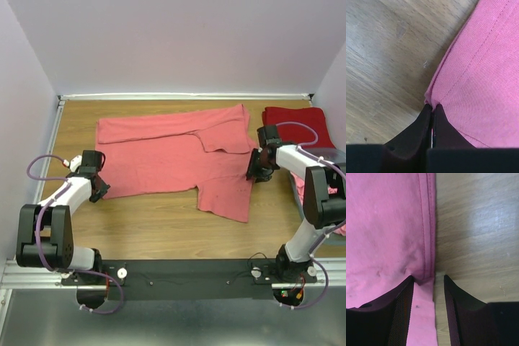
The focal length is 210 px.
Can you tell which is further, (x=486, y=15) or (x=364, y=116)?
(x=364, y=116)

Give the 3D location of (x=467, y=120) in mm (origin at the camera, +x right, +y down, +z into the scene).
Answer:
(27, 25, 156)

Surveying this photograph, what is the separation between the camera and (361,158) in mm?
33

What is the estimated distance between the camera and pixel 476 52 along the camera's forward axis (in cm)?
13.8

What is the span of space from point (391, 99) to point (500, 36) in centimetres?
8.6

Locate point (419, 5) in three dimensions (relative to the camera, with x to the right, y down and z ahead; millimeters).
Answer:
(-8, -49, 126)

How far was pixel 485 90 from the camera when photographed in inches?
5.79

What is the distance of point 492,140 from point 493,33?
8.6 centimetres

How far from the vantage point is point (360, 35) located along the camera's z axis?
131 mm

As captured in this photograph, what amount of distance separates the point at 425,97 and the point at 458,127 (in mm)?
36

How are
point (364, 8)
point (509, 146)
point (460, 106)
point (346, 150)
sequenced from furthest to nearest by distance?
point (509, 146)
point (460, 106)
point (364, 8)
point (346, 150)

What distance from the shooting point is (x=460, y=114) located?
6.01 inches

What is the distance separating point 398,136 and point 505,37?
0.095 m

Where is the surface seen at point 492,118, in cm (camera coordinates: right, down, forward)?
(4.6, 2.4, 15.7)

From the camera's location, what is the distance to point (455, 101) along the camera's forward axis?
14.8cm

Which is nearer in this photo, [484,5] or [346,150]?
[346,150]

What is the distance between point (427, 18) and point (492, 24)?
42 mm

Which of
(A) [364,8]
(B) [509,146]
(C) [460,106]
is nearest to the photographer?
(A) [364,8]

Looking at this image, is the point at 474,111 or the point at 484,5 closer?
the point at 484,5

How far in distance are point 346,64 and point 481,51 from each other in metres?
0.089

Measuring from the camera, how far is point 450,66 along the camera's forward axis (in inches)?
5.53

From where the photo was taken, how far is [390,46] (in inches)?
5.30

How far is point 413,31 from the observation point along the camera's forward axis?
5.19 inches
